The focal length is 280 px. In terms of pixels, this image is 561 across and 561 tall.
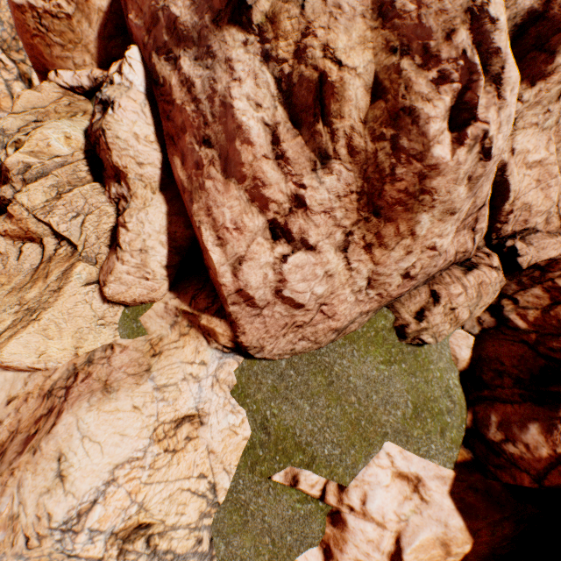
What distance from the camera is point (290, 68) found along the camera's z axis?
4504 millimetres

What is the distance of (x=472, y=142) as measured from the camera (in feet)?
13.0

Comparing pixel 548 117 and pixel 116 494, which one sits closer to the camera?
pixel 116 494

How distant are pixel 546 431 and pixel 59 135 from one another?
12.1 metres

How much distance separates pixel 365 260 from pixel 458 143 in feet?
7.33

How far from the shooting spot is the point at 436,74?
3.91m

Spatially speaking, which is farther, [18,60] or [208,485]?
[18,60]

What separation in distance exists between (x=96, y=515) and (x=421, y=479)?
6213mm

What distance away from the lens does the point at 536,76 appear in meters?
5.04

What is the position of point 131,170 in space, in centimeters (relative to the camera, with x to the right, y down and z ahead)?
(-325, -239, 611)

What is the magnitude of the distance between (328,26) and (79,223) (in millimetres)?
6498

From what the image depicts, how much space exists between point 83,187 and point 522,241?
10704 mm

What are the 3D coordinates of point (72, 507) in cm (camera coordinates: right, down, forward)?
(-334, 365, 450)

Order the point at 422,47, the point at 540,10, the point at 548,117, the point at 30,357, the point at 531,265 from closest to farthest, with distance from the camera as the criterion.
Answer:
1. the point at 422,47
2. the point at 540,10
3. the point at 548,117
4. the point at 30,357
5. the point at 531,265

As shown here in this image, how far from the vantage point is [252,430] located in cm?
648

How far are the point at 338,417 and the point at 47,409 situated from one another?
612 cm

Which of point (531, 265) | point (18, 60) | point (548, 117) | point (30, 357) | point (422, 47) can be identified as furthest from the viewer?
point (18, 60)

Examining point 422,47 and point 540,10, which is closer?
point 422,47

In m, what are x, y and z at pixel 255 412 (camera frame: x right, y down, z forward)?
(-0.58, 3.06, 6.51)

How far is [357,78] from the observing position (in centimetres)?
421

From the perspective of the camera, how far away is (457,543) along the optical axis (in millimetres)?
5824

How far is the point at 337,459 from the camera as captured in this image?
618 cm

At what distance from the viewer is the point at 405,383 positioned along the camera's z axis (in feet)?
20.7
